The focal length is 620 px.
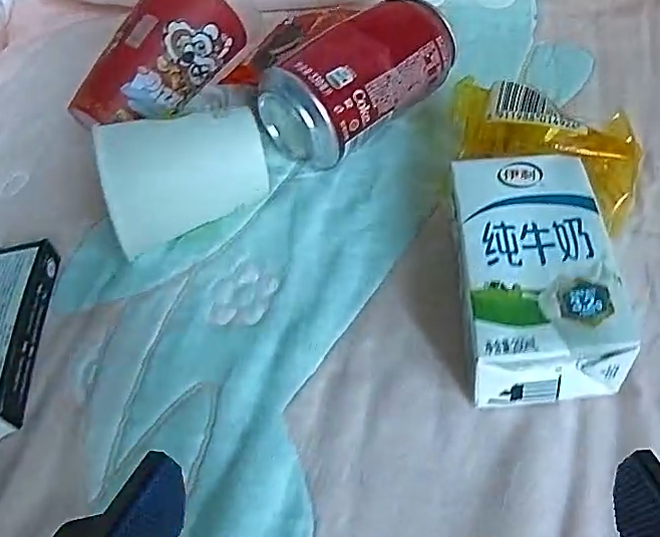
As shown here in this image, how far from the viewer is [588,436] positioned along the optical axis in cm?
22.7

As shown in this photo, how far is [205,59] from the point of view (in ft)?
1.163

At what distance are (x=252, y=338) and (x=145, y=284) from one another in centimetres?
7.4

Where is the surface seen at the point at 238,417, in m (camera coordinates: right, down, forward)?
(-0.041, 0.065, 0.264)

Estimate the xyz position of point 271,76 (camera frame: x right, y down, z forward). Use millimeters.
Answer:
(-32, -102, 317)

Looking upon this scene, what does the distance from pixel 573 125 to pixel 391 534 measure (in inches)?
7.68

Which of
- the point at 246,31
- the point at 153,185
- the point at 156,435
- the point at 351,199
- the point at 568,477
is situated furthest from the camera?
the point at 246,31

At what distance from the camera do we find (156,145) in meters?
0.292

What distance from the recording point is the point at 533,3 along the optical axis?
423 mm

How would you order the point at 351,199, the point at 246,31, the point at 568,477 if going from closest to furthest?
the point at 568,477 → the point at 351,199 → the point at 246,31

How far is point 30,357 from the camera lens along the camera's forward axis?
296 mm

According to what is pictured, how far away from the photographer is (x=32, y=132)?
43.4 centimetres

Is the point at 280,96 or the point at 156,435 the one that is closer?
the point at 156,435

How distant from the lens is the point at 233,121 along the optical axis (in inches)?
12.08

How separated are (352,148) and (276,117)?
0.148 ft

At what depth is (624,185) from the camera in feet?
0.876

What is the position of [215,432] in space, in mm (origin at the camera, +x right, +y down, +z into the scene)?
(-51, 71, 261)

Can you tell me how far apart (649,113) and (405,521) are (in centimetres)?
28.2

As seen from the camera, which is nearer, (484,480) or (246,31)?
(484,480)

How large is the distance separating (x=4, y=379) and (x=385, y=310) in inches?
7.60

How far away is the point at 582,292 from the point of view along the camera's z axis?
0.731 ft

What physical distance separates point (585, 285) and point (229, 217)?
0.641 ft
